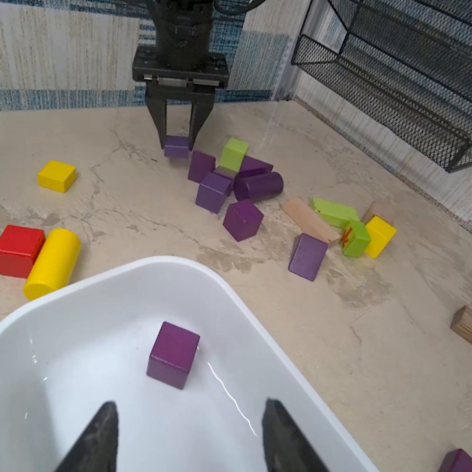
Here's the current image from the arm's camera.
gripper needs to line up with the red block at <19, 246>. which way should it move sideways, left or right? Answer: left
From the gripper's fingertips, is the yellow cylinder at <53, 266> farther than 11 centimeters away in a straight line? Return a boolean. Answer: true
Consider the yellow cylinder at <53, 266>. Is the purple brick at <173, 350> to its right or its left in the image? Answer: right
so is the purple cylinder at <261, 187> within 49 centimeters of the fingertips in a straight line or what? Return a boolean. Answer: true
Does sliding the purple brick at <173, 350> across to the purple cylinder at <261, 187> bring it closer to the camera or take it farther from the camera? Answer: farther
Is the purple cylinder at <261, 187> a place that the red block at <19, 246> reaches by moving closer to the camera or farther from the camera? Answer: farther
Judging by the image, which way, down or up, should the purple brick at <173, 350> go to reach the purple cylinder at <261, 187>? Answer: up
Vertically in the frame, which direction is the red block at <19, 246> from the purple brick at <173, 350>: down or up? Answer: up
